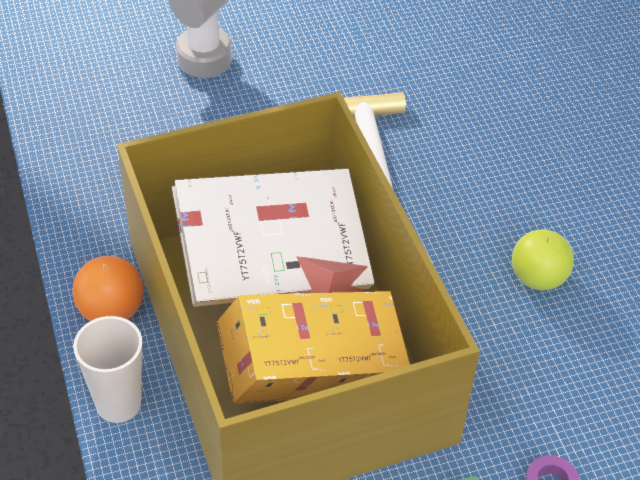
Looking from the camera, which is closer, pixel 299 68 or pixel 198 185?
pixel 198 185

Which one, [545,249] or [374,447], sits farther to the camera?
[545,249]

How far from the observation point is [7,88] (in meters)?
1.67

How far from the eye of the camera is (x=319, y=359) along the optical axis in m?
1.24

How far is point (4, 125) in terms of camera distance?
2819 mm

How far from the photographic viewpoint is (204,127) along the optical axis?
1.39 metres

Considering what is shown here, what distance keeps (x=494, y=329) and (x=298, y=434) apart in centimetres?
32.9

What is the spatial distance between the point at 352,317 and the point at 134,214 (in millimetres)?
278

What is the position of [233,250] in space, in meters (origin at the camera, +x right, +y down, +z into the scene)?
(-0.091, 0.011, 1.324)

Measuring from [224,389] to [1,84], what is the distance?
1.886 ft

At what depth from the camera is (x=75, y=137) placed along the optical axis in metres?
1.61

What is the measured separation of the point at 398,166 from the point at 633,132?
317 millimetres

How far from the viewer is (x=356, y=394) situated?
1187 mm

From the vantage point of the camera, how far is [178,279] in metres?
1.47

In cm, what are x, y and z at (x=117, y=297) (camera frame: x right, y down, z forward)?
(-22.1, 6.3, 137.8)

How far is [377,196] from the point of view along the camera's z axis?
1375 millimetres

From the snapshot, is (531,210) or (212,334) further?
(531,210)
